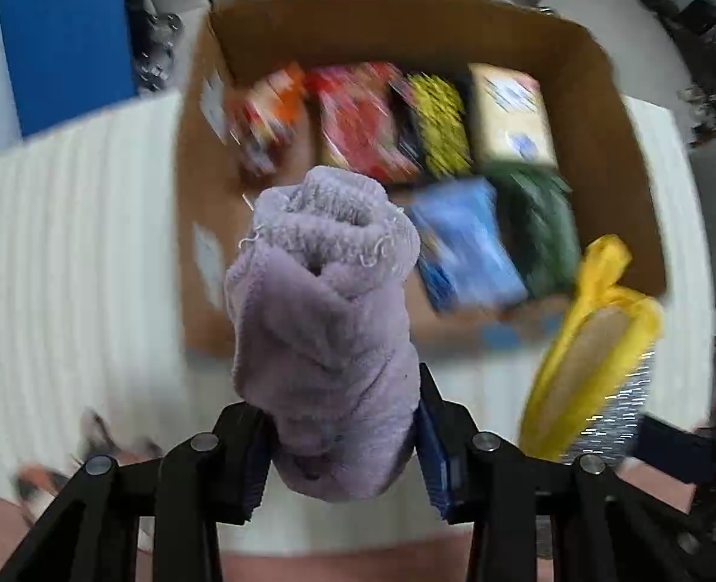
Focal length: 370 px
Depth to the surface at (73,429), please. Close to 10.4 inches.
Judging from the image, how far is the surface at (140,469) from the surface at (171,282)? I get 9.7 inches.
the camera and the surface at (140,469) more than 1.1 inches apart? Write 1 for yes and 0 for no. 1
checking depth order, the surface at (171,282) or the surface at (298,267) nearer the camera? That would be the surface at (298,267).
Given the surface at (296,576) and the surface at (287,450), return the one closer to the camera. The surface at (287,450) is nearer.
